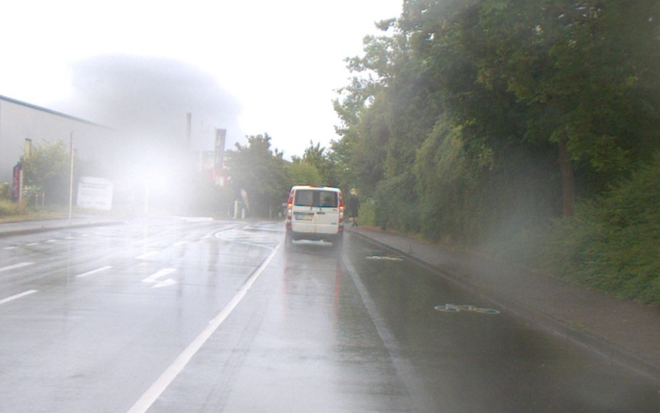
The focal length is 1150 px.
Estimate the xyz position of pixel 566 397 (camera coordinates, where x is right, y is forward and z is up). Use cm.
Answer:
(198, 976, -153)

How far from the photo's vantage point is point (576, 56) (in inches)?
772

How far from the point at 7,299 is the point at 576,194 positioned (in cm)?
1657

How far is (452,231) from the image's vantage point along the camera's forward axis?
3823 centimetres

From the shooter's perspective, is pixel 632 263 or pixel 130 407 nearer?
pixel 130 407

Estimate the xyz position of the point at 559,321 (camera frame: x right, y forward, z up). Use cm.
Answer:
(307, 1557, -146)

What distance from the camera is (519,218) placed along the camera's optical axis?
30.7m

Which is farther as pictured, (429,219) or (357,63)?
(357,63)

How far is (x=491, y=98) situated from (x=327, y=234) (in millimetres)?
10164

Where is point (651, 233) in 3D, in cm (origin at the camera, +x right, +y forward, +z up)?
(588, 2140, -46)

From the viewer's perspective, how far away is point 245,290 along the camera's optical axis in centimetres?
1911

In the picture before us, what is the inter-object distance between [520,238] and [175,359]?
20726mm

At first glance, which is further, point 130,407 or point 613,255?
point 613,255

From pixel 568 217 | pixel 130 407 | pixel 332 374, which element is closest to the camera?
pixel 130 407

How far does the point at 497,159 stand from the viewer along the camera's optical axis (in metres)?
30.6

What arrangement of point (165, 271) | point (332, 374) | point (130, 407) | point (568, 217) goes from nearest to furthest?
1. point (130, 407)
2. point (332, 374)
3. point (165, 271)
4. point (568, 217)

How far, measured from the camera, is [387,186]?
1946 inches

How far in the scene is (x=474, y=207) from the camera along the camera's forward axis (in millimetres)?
34016

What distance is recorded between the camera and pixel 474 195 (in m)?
33.8

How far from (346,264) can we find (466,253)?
4646 millimetres

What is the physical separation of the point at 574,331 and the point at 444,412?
6.25 metres

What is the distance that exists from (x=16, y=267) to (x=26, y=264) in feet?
1.78

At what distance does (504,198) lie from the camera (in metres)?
31.1
